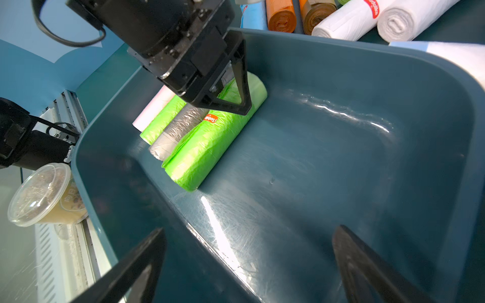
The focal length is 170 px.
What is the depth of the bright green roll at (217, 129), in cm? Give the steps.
True size ≈ 4.1 cm
Edge pixels: (204, 119), (231, 141)
Size in the image = √((231 − 204)² + (141 − 119)²) = 35 px
Distance = focal length × true size / size in the image = 170 × 4.1 / 35 = 19.9 cm
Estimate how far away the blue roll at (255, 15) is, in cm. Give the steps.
True size ≈ 4.4 cm
Edge pixels: (241, 17), (266, 15)
Size in the image = √((266 − 241)² + (17 − 15)²) = 25 px
Distance = focal length × true size / size in the image = 170 × 4.4 / 25 = 29.9 cm
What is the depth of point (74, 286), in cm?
21.8
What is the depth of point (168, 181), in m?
0.240
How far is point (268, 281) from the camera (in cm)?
15.5
